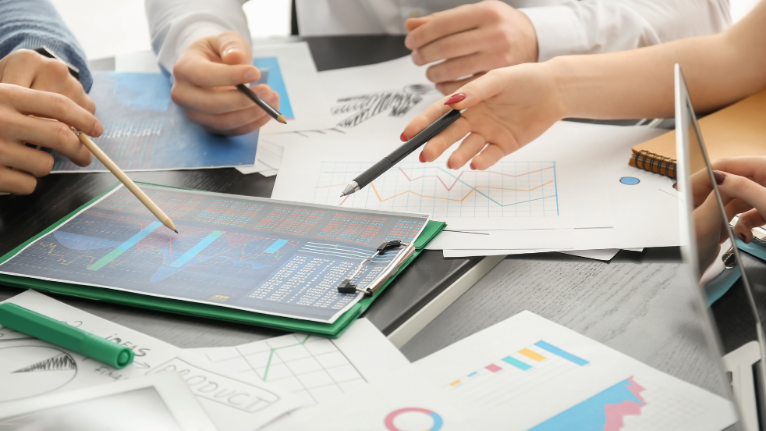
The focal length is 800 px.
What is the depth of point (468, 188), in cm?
59.8
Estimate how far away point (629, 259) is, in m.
0.515
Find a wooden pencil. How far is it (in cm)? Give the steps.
Position in the image: (126, 182)
Opposite edges: (76, 132), (178, 233)
Size in pixels = √((178 − 76)² + (233 − 132)²) = 144 px
True size ≈ 9.8 cm
Depth = focal length × true size / size in pixels = 800 × 9.8 / 144 = 54.4 cm
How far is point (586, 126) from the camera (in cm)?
68.6
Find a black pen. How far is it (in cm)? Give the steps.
Position in the image: (402, 151)
Opposite edges: (342, 195), (462, 111)
Size in pixels = √((462 − 342)² + (195 − 111)²) = 146 px
True size ≈ 10.7 cm
Depth = focal length × true size / size in pixels = 800 × 10.7 / 146 = 58.6 cm
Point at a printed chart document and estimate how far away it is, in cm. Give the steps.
Position in the image: (506, 189)
Opposite edges: (279, 178), (675, 203)
Size in pixels = √((675 − 279)² + (203 − 178)²) = 397 px
True size ≈ 29.5 cm
Depth = focal length × true size / size in pixels = 800 × 29.5 / 397 = 59.4 cm
